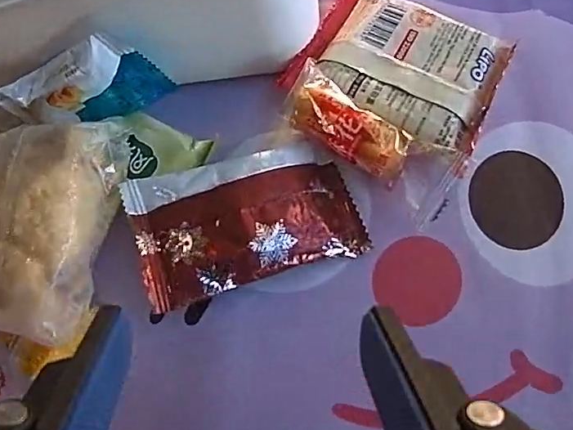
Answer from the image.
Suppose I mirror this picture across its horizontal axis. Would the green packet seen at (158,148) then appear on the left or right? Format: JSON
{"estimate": "left"}

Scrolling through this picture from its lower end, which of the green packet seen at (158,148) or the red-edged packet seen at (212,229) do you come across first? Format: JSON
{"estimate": "the red-edged packet"}

